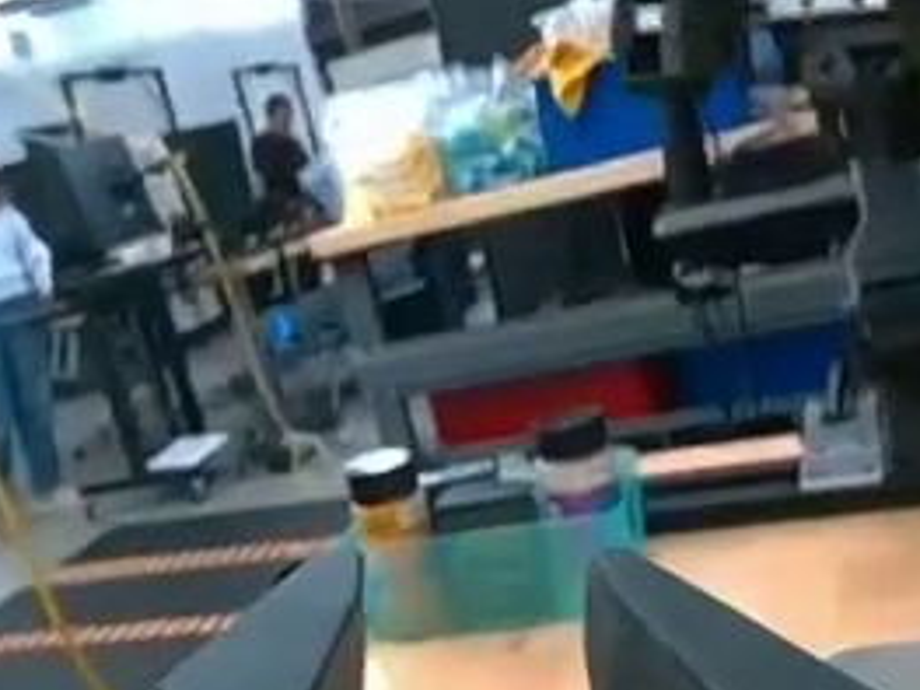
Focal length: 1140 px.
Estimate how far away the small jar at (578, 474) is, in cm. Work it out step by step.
Actual size ≈ 6.2 cm
Opposite edges: (563, 415), (588, 513)
Apparent size = √((588 − 563)² + (513 − 415)²) = 101 px
Distance = focal length × actual size / apparent size = 1140 × 6.2 / 101 = 70.0 cm
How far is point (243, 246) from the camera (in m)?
4.784
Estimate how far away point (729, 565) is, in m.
0.698
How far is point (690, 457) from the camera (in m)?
0.907
